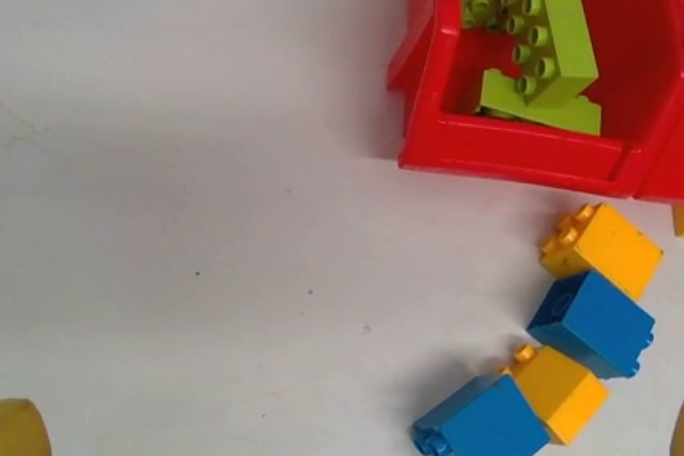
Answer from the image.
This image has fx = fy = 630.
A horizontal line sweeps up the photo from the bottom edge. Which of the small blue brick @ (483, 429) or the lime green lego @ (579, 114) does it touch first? The small blue brick
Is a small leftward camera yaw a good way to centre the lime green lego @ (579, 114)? No
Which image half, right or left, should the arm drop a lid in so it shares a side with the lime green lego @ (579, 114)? Right
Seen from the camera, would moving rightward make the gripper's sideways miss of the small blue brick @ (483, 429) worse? No
